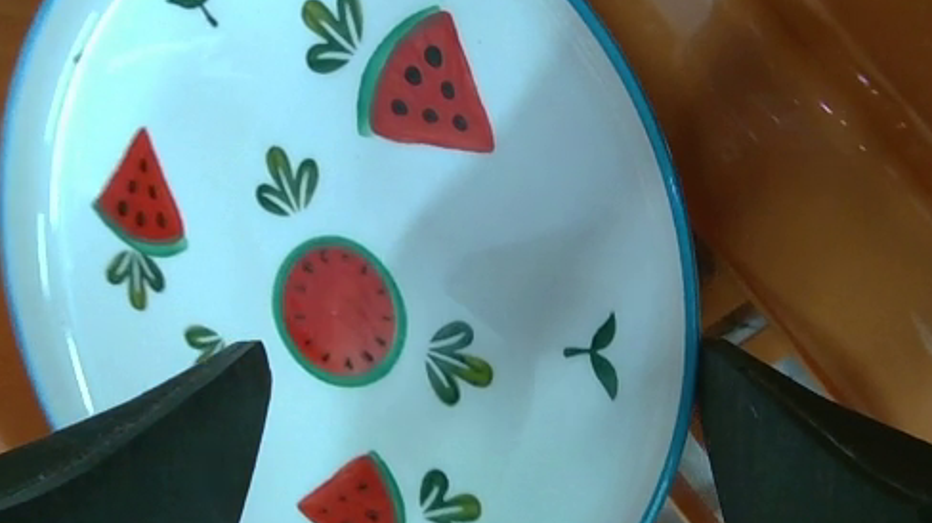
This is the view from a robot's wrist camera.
Would the hand remain short of the watermelon-patterned dish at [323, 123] following a 10 cm forward move along its axis? -> no
Is the watermelon-patterned dish on the gripper's right or left side? -> left
